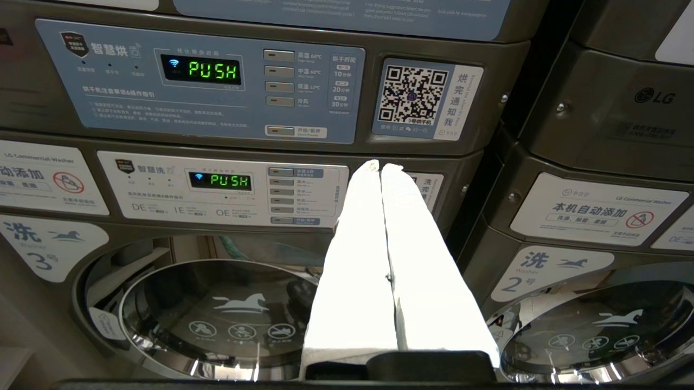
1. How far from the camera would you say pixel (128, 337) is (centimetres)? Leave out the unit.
66.3
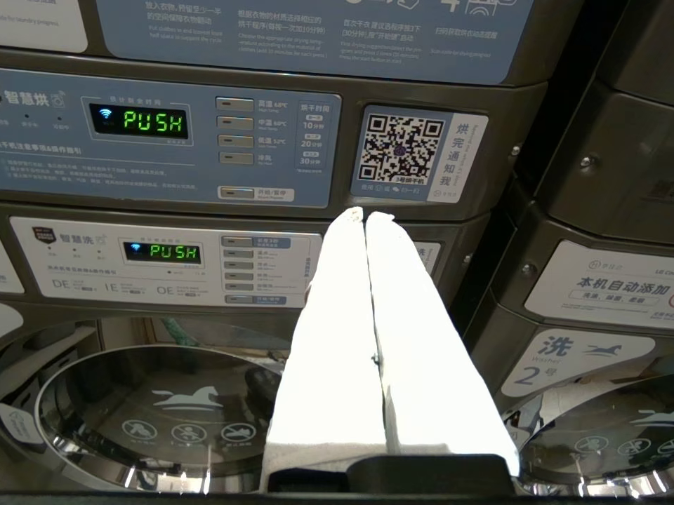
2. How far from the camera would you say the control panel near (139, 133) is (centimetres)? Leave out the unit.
34.9
